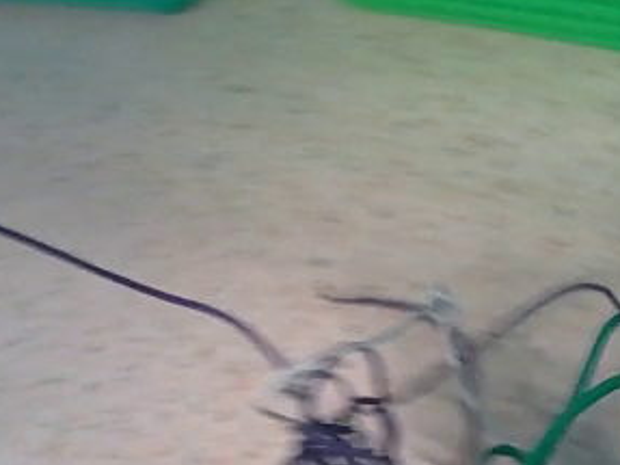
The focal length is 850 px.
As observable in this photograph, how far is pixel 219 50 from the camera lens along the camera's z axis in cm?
36.0

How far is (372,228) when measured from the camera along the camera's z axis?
288mm

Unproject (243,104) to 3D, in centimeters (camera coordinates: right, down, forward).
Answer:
(-2.5, -4.9, 34.1)

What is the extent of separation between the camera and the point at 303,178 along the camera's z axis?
1.021 feet

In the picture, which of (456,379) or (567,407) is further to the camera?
(456,379)

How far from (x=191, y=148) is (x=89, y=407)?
105mm

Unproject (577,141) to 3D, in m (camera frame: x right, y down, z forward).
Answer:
(0.086, -0.030, 0.266)

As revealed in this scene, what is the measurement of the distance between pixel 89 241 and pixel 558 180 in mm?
184

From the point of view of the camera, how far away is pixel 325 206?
0.302m

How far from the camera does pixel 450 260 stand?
0.883 feet

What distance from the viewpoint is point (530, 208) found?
0.866 feet

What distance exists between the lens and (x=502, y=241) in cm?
26.4

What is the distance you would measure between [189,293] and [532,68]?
0.144 meters

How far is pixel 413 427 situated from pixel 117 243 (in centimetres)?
14.6

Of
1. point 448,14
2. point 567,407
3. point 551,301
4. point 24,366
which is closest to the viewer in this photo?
point 567,407

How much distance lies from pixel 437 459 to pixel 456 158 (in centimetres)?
10.2

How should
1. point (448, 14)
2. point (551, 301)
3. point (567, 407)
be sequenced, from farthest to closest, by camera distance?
point (448, 14)
point (551, 301)
point (567, 407)

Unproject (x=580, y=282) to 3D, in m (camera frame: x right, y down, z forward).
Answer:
(0.081, 0.015, 0.246)

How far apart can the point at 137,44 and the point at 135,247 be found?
10.0cm

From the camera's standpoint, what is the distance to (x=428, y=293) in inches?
10.54

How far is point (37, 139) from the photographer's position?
0.387 m

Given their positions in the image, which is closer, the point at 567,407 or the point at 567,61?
the point at 567,407
